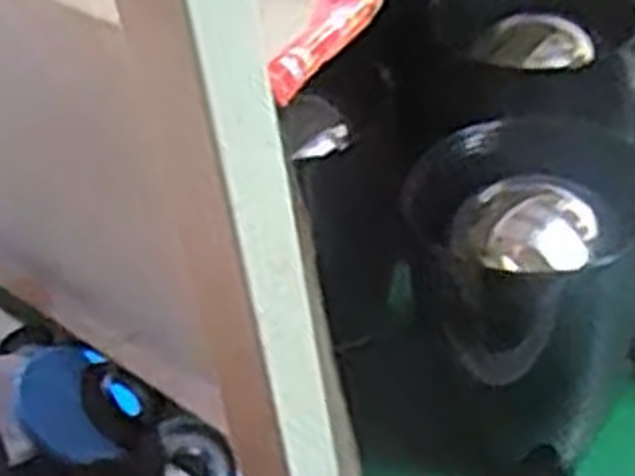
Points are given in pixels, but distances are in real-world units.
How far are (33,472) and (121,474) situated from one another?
51mm

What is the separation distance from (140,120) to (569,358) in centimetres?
27.0

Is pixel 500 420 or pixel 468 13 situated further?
pixel 468 13

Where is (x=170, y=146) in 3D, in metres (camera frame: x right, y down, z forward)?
(-0.062, -0.039, 0.494)

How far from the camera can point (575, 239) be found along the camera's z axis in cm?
60.3

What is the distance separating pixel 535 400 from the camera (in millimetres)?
647

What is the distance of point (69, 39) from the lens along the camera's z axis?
510 mm

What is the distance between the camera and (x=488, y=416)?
0.668 m

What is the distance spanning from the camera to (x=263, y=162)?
43.0cm

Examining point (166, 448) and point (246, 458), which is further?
point (166, 448)

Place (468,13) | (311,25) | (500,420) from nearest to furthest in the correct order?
(311,25) → (500,420) → (468,13)

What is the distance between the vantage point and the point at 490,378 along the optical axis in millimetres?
643

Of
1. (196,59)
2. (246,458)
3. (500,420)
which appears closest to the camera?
(196,59)

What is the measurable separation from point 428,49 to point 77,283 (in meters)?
0.259

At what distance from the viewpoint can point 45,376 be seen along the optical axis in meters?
0.693

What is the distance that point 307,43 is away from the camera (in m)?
0.427

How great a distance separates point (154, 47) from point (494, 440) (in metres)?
0.353

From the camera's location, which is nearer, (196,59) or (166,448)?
(196,59)

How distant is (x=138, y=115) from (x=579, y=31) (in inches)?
13.76

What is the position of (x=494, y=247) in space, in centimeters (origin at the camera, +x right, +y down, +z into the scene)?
(9.2, 0.5, 59.2)

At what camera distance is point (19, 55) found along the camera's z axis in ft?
1.875

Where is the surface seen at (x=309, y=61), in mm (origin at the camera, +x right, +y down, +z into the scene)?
(-3, -65, 429)

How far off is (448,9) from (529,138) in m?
0.159
